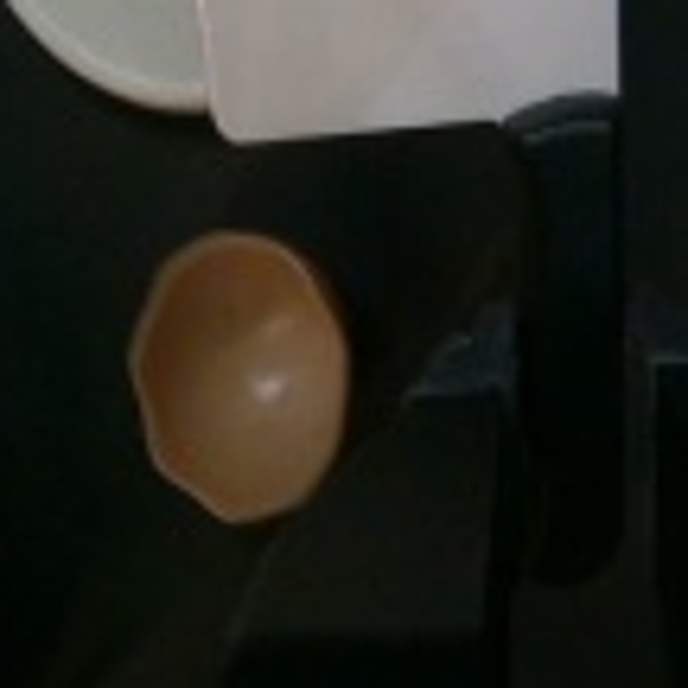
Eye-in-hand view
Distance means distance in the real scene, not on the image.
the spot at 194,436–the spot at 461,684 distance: 150 millimetres.
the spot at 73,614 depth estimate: 243 millimetres.
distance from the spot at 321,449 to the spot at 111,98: 73 millimetres.
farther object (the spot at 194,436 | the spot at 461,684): The spot at 194,436.
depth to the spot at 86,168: 228 millimetres.
